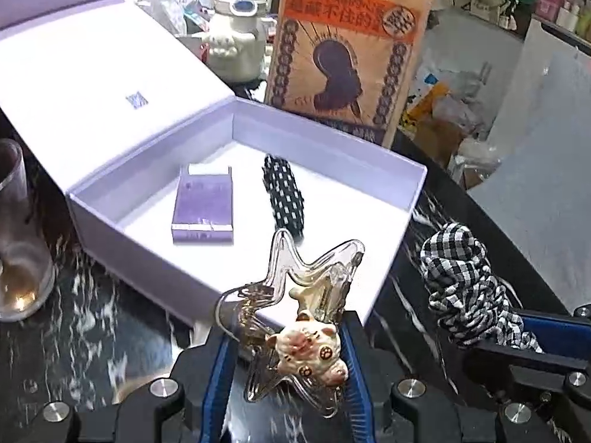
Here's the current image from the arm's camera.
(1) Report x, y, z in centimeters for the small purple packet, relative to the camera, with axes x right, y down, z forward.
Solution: (-7.0, -2.7, 31.3)
